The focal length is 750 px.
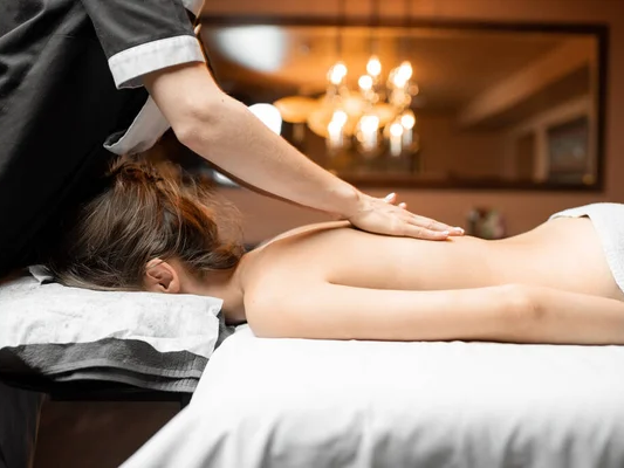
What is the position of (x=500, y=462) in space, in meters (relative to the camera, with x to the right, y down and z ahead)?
(0.21, 0.26, 0.85)

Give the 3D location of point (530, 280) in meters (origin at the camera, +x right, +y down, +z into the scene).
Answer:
(0.37, 0.08, 1.28)

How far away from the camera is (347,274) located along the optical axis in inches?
48.2

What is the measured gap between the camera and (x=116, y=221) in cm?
134

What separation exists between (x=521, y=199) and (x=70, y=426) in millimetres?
3889

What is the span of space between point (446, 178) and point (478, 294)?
11.7 feet

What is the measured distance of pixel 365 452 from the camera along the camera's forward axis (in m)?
0.85

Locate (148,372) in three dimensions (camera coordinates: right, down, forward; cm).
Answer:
(-24, 21, 110)

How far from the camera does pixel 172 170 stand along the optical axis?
1569 mm

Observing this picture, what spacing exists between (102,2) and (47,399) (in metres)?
0.64

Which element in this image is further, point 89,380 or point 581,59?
point 581,59

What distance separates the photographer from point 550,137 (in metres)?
4.64

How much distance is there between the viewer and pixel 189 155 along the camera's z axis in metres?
4.33

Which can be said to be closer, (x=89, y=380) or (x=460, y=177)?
(x=89, y=380)

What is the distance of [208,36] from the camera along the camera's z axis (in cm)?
450

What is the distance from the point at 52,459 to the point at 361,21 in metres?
3.72

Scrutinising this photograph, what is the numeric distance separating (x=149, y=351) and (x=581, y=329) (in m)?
0.64

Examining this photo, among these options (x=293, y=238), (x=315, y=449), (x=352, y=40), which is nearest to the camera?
(x=315, y=449)

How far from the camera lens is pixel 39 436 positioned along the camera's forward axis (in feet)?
4.02

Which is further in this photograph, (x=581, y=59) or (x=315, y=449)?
(x=581, y=59)

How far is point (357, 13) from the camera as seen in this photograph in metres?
4.49

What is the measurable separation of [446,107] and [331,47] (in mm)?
786

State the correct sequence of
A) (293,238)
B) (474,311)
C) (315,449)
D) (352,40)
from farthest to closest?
(352,40) > (293,238) > (474,311) > (315,449)
